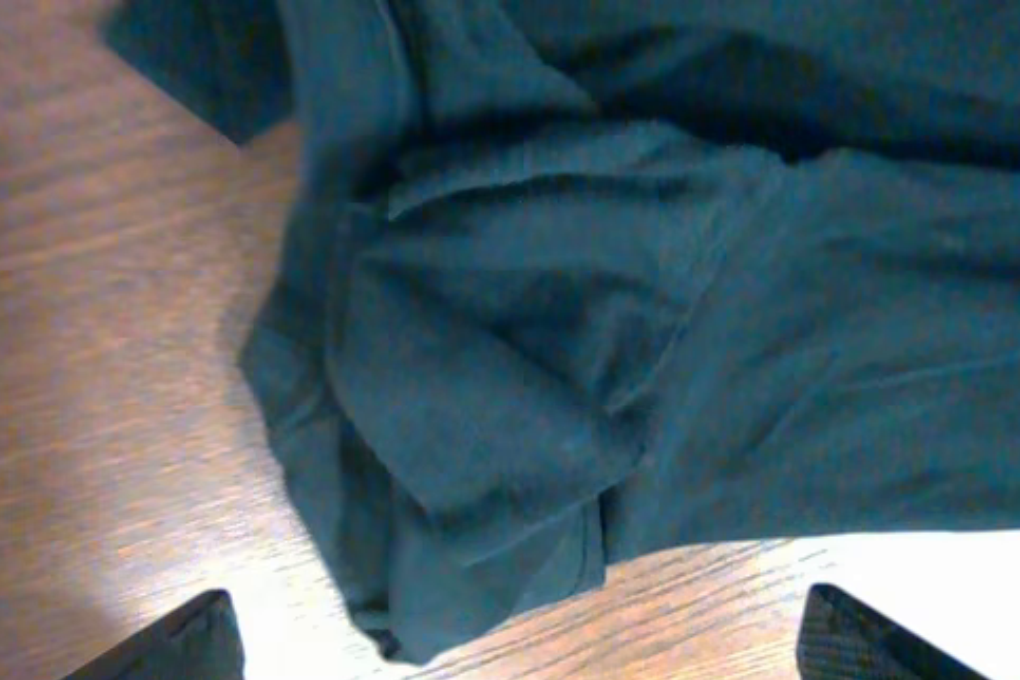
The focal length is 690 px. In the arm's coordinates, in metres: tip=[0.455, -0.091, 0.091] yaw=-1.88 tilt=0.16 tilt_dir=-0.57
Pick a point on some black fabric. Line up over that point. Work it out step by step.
Black fabric: at (742, 273)
Spot straight below the gripper: (509, 441)
Offset right in the picture ≈ 0.060 m
Offset up in the picture ≈ 0.036 m
Picture right, in the arm's axes = (cos(yaw), sin(yaw)) = (cos(-1.88), sin(-1.88)) = (-0.304, -0.953)
Picture up, in the arm's axes = (-sin(yaw), cos(yaw)) = (0.953, -0.304)
Move = offset right * picture right + offset up * picture up = 0.060 * (-0.304, -0.953) + 0.036 * (0.953, -0.304) = (0.016, -0.068) m
Goal = tip + move = (0.455, -0.091) + (0.016, -0.068) = (0.471, -0.159) m
Distance to move = sqrt(0.016^2 + (-0.068)^2) = 0.070 m
Already lined up (within 0.02 m)? 0.070 >= 0.02, so no
